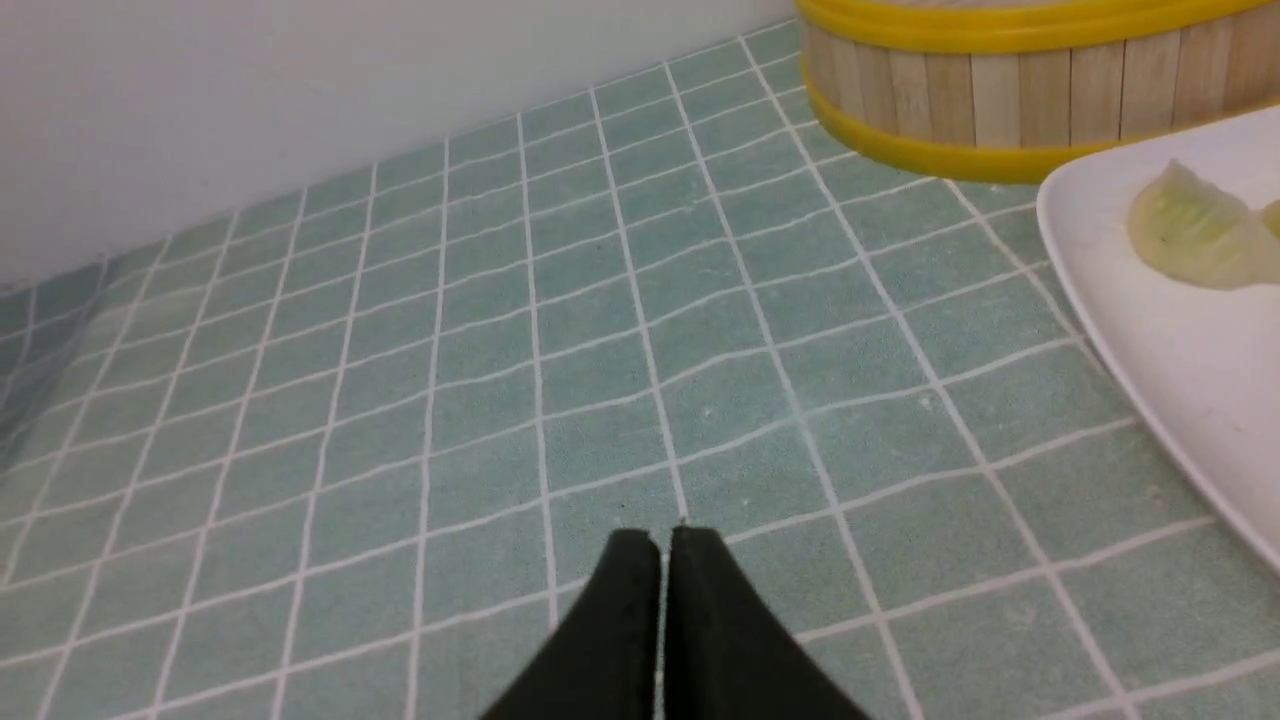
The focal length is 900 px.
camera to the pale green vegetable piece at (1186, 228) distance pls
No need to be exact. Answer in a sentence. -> It's 11 inches away.
